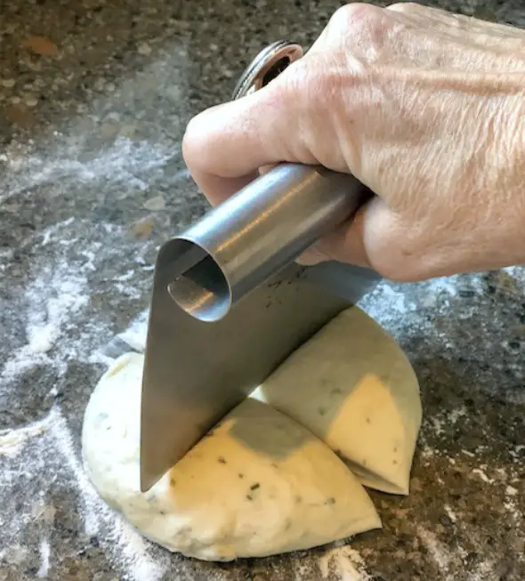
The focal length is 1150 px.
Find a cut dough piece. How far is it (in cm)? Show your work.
Pixel: (224, 480)
Edges: (83, 437), (379, 525)
Size in the image = √((379 − 83)² + (525 − 437)²) = 309 px
Physical size ≈ 12.0 cm
Depth = focal length × physical size / size in the image = 1150 × 12.0 / 309 = 44.7 cm
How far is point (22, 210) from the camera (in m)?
0.564
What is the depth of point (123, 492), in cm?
44.6
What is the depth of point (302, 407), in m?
0.475
